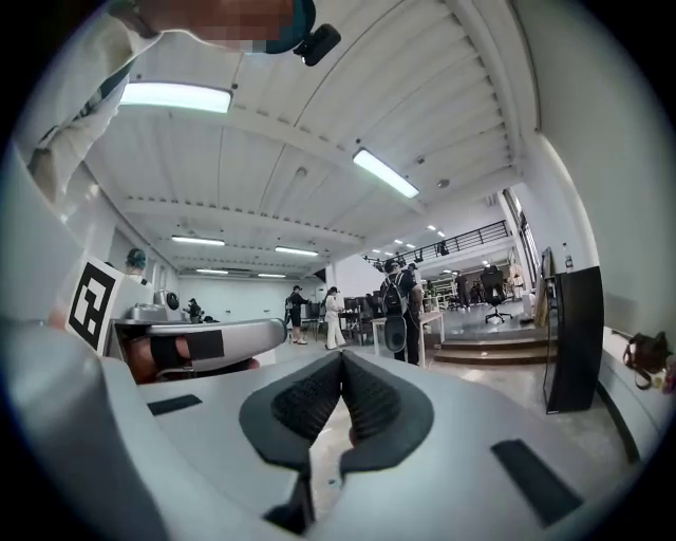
> Along the viewing direction, how far away is pixel (388,150)? Use meters. No need to be exact.
1.8
> Distance, pixel (463,149) to pixel (418,168)? Use meters. No need to be exact.
0.7
> Where along the depth axis is pixel (418,168), counting from the camera? Use meters. No need to be exact.
2.0
> What's the camera depth reading for pixel (411,142)? Use meters. No need to be exact.
1.6
